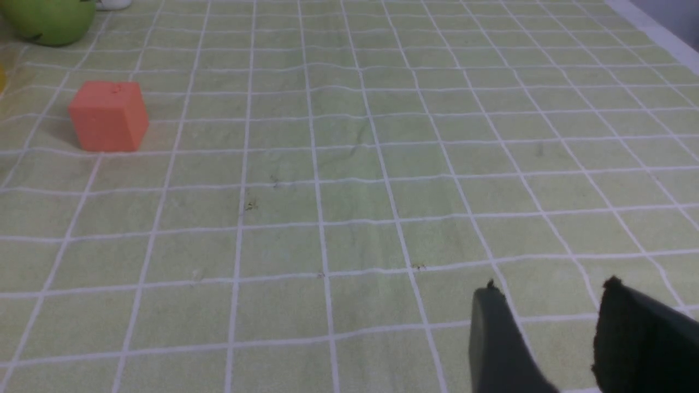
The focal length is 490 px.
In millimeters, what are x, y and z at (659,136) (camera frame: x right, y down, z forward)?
(262, -60, 436)

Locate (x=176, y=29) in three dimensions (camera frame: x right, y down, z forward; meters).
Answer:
(-0.203, -0.195, 0.552)

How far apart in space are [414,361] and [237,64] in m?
0.359

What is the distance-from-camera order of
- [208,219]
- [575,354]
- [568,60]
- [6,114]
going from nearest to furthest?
[575,354] → [208,219] → [6,114] → [568,60]

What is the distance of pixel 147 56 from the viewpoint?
0.502 metres

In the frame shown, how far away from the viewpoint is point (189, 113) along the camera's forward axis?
42.5cm

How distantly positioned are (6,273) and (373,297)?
21.7 cm

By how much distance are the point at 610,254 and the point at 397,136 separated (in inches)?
7.17

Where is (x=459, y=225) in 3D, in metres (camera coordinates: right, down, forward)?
(0.068, 0.013, 0.338)

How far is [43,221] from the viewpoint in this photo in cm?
32.5

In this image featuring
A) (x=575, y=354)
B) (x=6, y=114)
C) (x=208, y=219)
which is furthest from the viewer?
(x=6, y=114)

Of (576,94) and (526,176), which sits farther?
(576,94)

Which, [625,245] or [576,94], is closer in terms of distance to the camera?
[625,245]

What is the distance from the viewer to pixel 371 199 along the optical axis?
13.85 inches

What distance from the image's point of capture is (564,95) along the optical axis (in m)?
0.479

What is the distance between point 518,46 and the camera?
55.3 centimetres

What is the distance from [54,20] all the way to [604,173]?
1.703 ft

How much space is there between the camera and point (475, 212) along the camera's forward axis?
348 millimetres

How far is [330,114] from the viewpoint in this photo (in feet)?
1.416

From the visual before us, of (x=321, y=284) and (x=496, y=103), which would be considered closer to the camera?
(x=321, y=284)

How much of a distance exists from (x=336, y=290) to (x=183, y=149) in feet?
0.599

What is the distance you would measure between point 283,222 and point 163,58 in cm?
27.6

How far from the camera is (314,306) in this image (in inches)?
11.07
